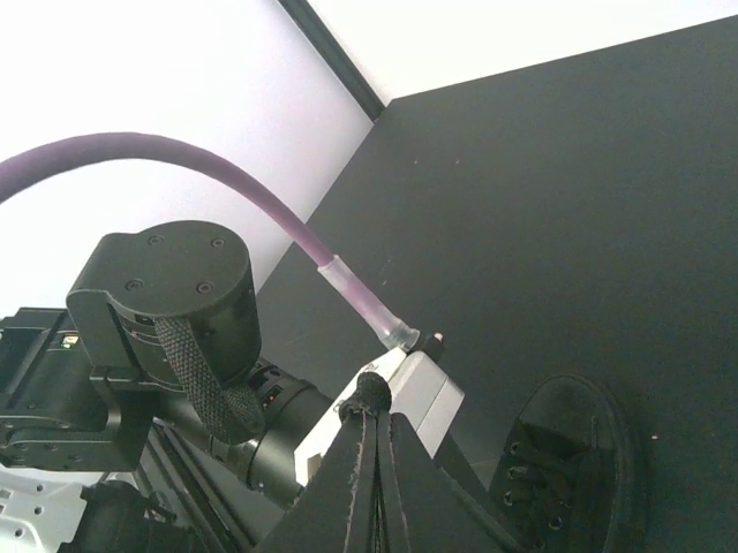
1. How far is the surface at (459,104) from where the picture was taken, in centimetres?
Close to 71.3 centimetres.
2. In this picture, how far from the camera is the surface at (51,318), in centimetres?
23.7 centimetres or so.
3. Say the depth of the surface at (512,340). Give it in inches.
Its depth is about 16.1 inches.
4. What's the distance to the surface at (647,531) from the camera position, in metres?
Roughly 0.274 metres from the viewpoint.
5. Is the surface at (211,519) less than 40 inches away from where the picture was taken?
yes
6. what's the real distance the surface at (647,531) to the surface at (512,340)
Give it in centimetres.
They're about 17.2 centimetres apart.
